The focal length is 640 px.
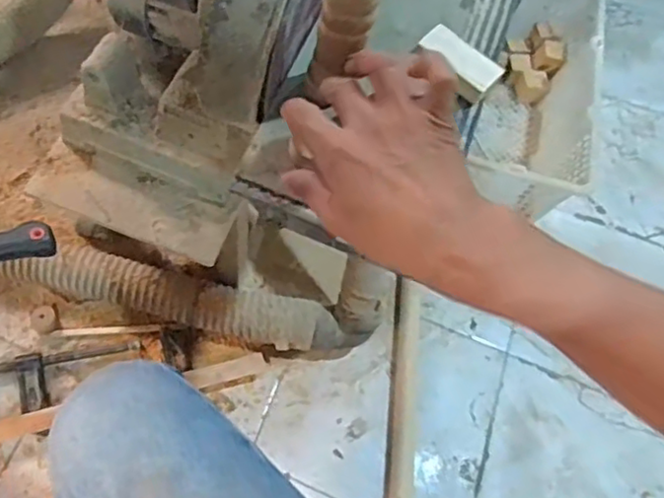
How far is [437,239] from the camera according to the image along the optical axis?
35.0cm

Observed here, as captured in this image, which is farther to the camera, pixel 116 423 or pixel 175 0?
pixel 175 0

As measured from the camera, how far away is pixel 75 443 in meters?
0.413

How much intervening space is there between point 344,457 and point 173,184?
446mm

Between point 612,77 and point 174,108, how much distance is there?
38.81 inches

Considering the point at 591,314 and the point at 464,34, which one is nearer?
the point at 591,314

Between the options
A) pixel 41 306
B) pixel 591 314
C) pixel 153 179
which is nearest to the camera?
pixel 591 314

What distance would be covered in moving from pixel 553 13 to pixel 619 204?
36.4 centimetres

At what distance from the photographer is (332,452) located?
91.8 centimetres

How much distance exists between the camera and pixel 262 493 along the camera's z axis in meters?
0.440

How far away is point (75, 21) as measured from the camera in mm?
1146

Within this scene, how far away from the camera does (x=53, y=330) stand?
89.3 centimetres

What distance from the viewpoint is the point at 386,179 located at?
1.171 ft

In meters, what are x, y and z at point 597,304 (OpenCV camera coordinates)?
(0.133, 0.027, 0.362)

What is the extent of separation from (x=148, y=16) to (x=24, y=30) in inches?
19.37

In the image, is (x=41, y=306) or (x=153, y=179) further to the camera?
(x=41, y=306)

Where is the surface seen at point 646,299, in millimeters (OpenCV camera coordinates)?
(159, 24, 369)

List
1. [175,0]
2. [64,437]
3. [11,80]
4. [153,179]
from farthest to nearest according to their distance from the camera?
[11,80] > [153,179] > [175,0] > [64,437]

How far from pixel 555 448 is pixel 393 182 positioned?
743mm

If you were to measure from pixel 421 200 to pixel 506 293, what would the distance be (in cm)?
6.4

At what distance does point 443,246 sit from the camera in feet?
1.147

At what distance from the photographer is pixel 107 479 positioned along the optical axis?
0.411 metres

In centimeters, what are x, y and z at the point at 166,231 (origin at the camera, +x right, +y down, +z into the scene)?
(-20.4, -2.2, 75.0)
